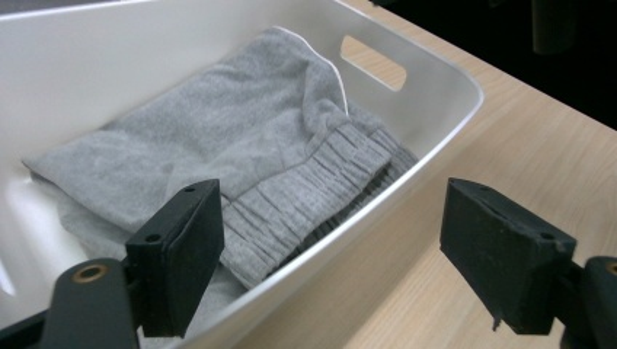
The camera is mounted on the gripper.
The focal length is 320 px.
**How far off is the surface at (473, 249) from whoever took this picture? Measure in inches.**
~3.3 in

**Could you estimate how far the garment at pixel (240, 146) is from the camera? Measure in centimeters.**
~22.2 cm

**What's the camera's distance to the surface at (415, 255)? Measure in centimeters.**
~22.9 cm

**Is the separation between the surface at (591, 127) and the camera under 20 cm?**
no

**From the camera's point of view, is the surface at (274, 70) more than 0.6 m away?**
no

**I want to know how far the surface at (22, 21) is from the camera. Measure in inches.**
~6.7 in

